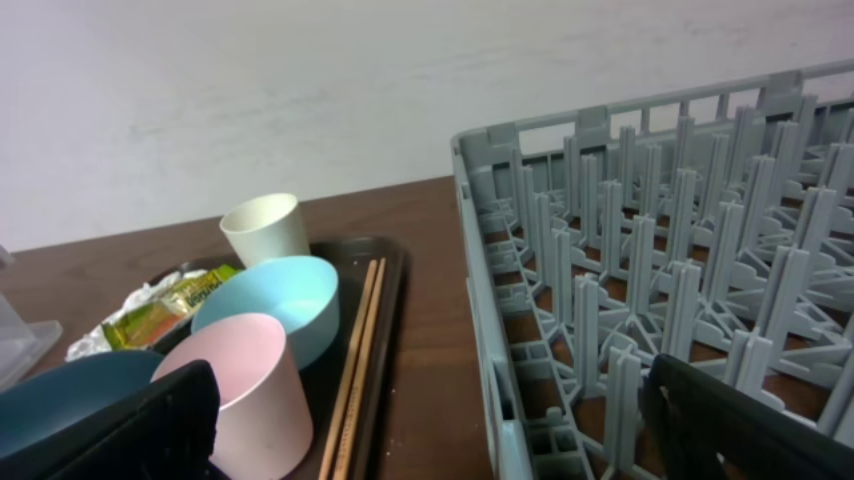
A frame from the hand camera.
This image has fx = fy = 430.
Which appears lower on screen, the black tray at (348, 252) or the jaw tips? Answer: the jaw tips
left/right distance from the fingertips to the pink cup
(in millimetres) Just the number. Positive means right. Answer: -84
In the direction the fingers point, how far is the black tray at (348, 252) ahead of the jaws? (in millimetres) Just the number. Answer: 357
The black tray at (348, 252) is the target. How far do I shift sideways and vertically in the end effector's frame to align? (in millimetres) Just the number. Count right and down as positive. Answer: -84, 142
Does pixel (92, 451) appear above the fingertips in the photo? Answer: no
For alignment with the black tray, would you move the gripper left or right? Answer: left
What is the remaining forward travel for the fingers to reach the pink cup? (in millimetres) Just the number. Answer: 92
